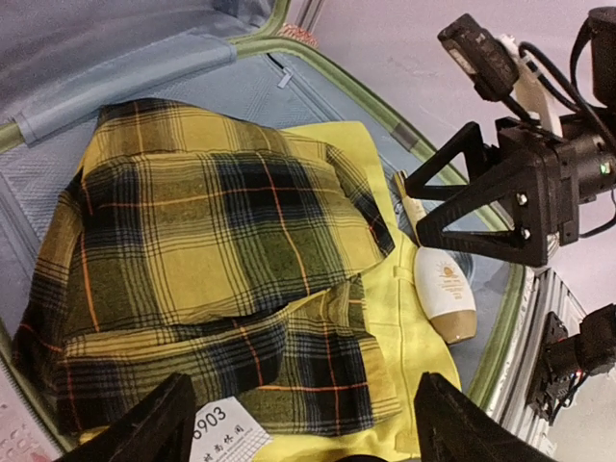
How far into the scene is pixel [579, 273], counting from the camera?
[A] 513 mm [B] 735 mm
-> [A]
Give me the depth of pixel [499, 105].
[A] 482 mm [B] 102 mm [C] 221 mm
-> [A]
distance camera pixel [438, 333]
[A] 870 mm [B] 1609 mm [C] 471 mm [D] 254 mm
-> [D]
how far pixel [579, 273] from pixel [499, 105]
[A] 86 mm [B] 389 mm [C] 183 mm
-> [B]
